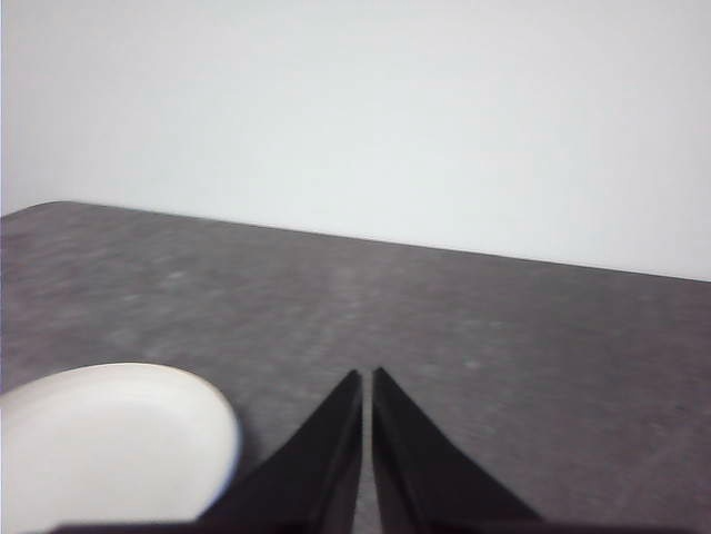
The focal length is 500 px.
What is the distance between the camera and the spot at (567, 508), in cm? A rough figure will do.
It's 36 cm away.

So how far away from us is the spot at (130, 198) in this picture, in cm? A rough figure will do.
90 cm from the camera.

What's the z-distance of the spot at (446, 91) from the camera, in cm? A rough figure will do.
Around 67 cm.

